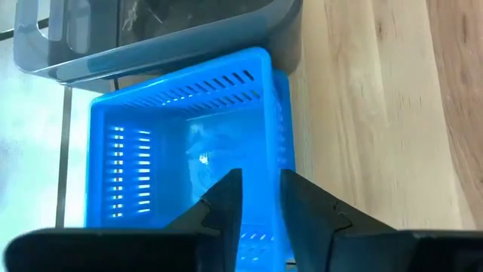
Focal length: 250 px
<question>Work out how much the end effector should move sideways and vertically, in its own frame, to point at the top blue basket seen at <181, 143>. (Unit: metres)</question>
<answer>0.071 to the left; 0.032 down</answer>
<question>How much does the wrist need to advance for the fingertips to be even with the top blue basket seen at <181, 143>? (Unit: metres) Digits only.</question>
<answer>0.127</answer>
